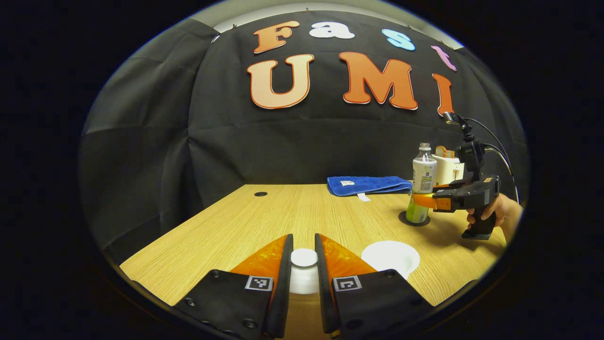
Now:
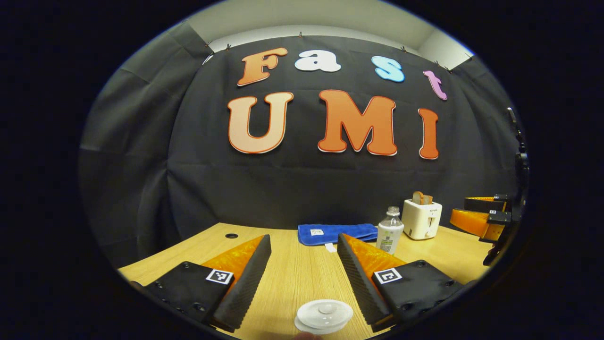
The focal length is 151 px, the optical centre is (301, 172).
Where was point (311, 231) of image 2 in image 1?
[342, 182]
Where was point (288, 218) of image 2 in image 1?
[316, 172]
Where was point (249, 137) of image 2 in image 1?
[274, 94]
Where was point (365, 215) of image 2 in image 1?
[392, 166]
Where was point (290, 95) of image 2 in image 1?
[311, 56]
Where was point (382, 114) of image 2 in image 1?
[400, 73]
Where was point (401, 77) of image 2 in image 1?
[412, 47]
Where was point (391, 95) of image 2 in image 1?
[406, 59]
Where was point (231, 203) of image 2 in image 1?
[258, 162]
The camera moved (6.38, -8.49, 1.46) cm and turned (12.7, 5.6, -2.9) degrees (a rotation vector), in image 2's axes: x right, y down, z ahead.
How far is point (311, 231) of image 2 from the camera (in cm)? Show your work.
In image 1: (342, 182)
Lens distortion: too large to triangulate
Depth ≈ 58.7 cm
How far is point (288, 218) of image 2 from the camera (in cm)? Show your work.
In image 1: (316, 172)
Lens distortion: too large to triangulate
Depth ≈ 65.8 cm
